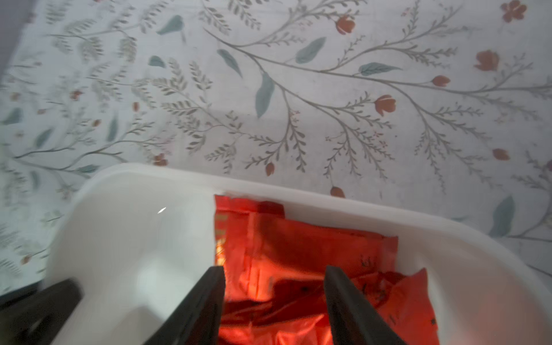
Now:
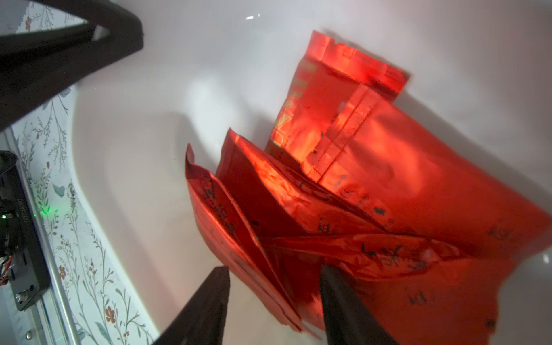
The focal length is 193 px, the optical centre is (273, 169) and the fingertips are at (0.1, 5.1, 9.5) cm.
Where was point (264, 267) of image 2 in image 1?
out of view
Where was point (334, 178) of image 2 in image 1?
[265, 282]
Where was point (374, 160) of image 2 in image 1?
[283, 254]
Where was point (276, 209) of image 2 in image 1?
out of view
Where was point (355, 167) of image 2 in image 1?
[273, 266]
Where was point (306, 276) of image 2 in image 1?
out of view
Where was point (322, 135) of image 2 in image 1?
[244, 256]
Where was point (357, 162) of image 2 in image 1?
[273, 261]
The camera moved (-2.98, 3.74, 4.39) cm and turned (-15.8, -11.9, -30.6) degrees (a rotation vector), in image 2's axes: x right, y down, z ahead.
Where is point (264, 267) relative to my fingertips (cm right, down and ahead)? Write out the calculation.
In image 1: out of view, so can't triangulate
Depth by eye ≈ 9.3 cm
Right of the camera ≈ -0.5 cm
Down from the camera ≈ 4.4 cm
Offset = (right, down, depth) − fingertips = (-0.5, 4.4, 9.3) − (0.1, 5.1, 9.5) = (-0.6, -0.7, -0.2) cm
Between the fingers? yes
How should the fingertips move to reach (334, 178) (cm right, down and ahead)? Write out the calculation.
In image 1: (265, 282)
Lens distortion: small, but non-square pixels can throw off triangulation
Depth by eye ≈ 10.2 cm
Right of the camera = (x − centre x) × depth ÷ focal length = (334 − 273) × 10.2 ÷ 193 = 3.2 cm
Down from the camera = (y − centre y) × depth ÷ focal length = (178 − 169) × 10.2 ÷ 193 = 0.5 cm
Offset = (right, down, depth) − fingertips = (3.2, 0.5, 10.2) − (0.1, 5.1, 9.5) = (3.1, -4.6, 0.7) cm
Between the fingers? no
